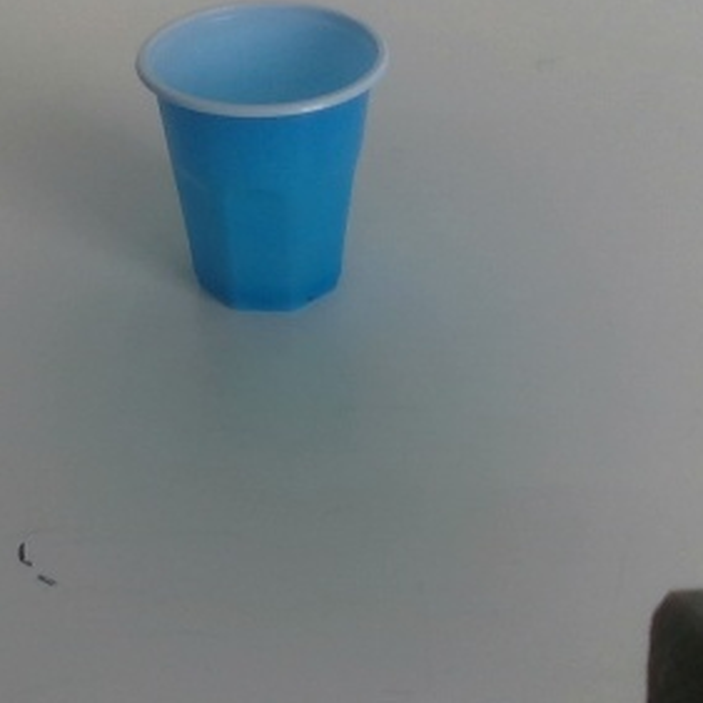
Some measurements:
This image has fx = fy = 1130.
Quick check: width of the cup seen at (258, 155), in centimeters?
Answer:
6.0
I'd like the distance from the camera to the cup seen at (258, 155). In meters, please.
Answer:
0.326
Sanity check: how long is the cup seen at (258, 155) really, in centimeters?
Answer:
9.5
